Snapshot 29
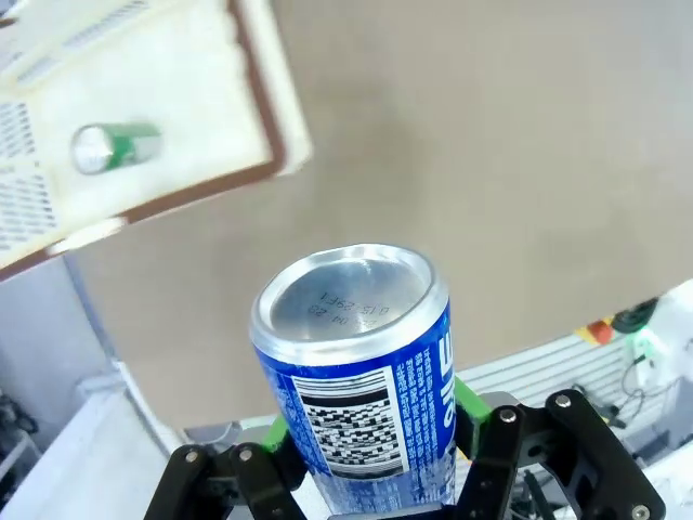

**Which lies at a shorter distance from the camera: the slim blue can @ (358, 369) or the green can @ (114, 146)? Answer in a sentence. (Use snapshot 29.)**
Of the slim blue can @ (358, 369) and the green can @ (114, 146), the shallower in depth is the slim blue can.

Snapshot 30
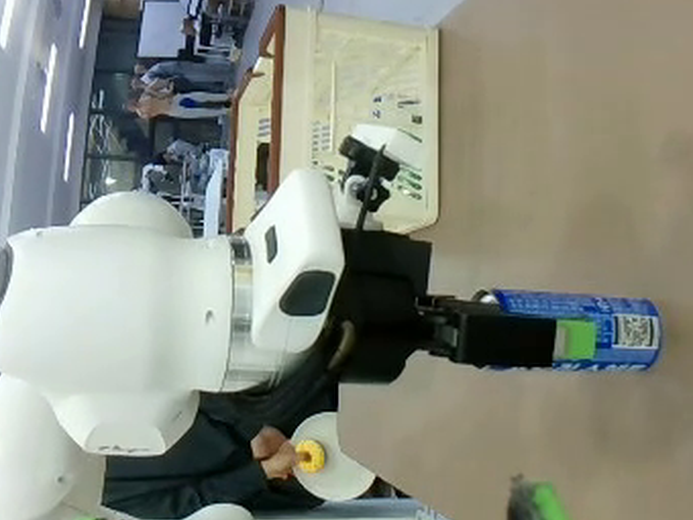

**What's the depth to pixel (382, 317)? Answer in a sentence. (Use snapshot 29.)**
Judging by eye, pixel (382, 317) is 91mm from the camera.

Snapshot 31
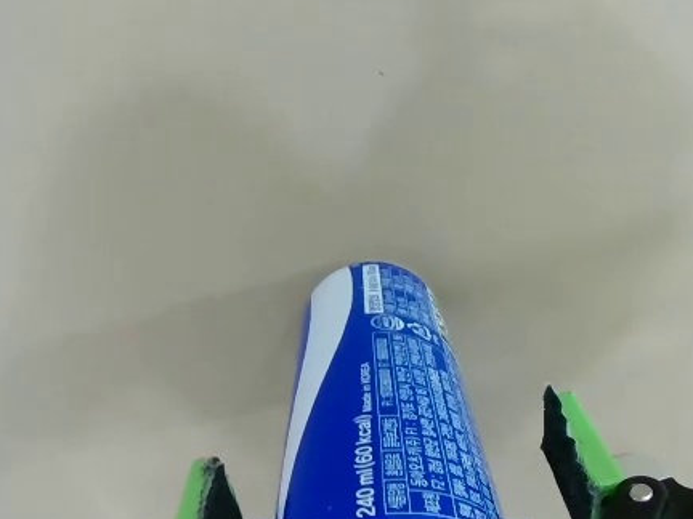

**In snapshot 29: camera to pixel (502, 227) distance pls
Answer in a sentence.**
Pixel (502, 227) lies at roughly 485mm from the camera.

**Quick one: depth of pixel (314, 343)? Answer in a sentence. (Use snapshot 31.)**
Pixel (314, 343) lies at roughly 167mm from the camera.

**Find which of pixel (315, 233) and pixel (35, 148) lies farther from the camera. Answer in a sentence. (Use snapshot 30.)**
Of pixel (315, 233) and pixel (35, 148), the one sitting further away is pixel (35, 148).

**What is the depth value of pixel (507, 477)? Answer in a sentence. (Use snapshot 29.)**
Pixel (507, 477) lies at roughly 80mm from the camera.

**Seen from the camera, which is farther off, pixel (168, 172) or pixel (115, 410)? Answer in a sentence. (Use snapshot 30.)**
Comparing pixel (168, 172) with pixel (115, 410), the object at greater depth is pixel (168, 172).

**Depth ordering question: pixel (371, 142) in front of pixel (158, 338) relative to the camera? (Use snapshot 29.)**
Yes

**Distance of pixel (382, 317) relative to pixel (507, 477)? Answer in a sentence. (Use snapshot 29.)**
distance from pixel (507, 477) to pixel (382, 317) is roughly 51mm

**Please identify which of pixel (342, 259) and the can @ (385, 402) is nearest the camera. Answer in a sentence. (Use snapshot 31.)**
Out of pixel (342, 259) and the can @ (385, 402), closest to the camera is the can @ (385, 402).

